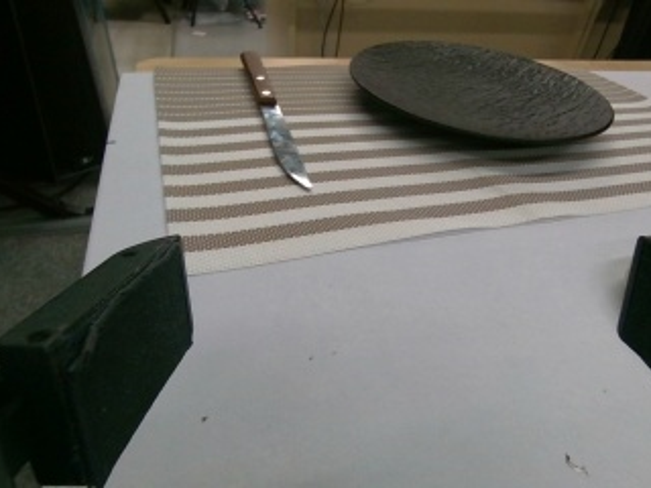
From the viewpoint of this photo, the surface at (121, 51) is 204.8 cm away.
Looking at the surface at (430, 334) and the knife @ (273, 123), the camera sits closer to the surface at (430, 334).
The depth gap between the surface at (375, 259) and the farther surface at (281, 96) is 14.2 cm.
